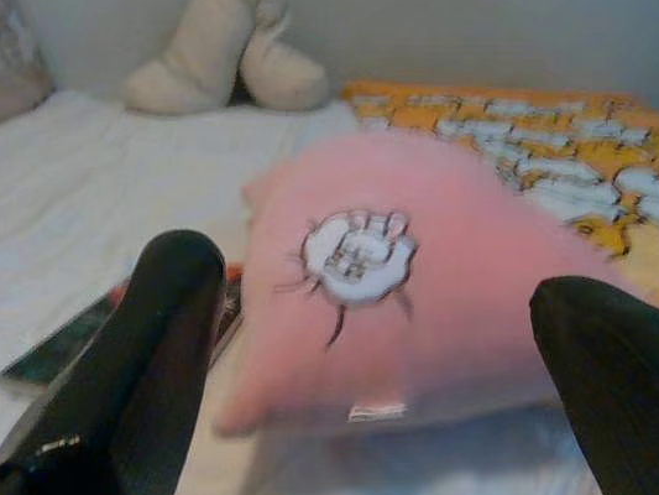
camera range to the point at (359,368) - 26.0cm.
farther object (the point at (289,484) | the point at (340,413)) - The point at (289,484).
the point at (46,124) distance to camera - 101.6cm.
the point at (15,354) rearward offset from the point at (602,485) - 31.9cm.
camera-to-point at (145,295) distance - 7.9cm.
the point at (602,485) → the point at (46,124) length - 115.3cm.
